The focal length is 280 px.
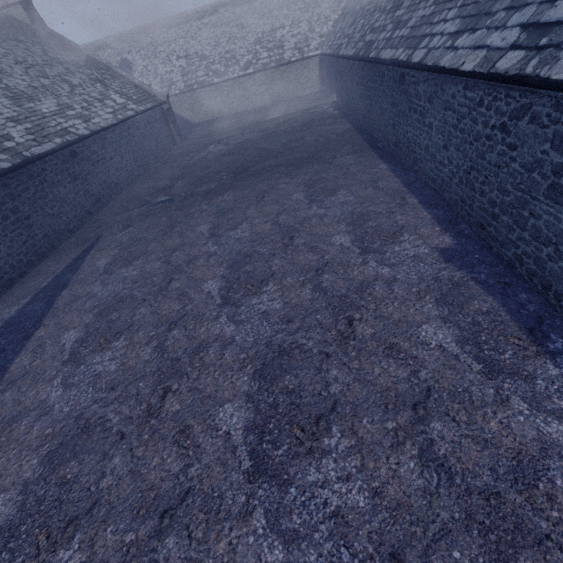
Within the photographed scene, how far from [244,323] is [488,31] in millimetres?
6928

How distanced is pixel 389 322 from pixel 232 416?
2.90 metres

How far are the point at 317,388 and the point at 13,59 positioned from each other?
2117 cm

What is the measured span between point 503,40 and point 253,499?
7.66 m

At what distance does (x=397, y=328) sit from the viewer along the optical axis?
15.1 feet

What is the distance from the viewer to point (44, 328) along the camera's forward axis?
6840 mm

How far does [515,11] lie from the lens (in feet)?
15.2

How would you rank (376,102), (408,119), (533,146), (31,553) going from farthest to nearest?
1. (376,102)
2. (408,119)
3. (533,146)
4. (31,553)

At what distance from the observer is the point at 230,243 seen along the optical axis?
8062 mm

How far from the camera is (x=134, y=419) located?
4.40m

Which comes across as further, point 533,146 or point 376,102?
point 376,102

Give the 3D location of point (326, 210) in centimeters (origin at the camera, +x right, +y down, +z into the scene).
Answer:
(133, -208, 828)

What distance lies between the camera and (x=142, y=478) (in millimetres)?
3693

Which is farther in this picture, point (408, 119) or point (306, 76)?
point (306, 76)

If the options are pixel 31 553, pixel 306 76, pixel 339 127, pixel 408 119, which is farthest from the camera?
pixel 306 76

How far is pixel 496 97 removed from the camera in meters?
4.71

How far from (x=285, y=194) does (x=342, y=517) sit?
29.0ft

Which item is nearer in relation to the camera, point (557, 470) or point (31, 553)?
point (557, 470)

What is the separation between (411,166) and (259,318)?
7247 millimetres

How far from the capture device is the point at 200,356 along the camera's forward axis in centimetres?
507

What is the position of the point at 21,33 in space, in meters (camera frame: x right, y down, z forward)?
(-15.09, -14.38, 16.34)

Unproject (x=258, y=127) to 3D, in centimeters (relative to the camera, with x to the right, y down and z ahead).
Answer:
(-168, -1105, 2027)

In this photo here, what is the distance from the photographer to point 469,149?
573cm
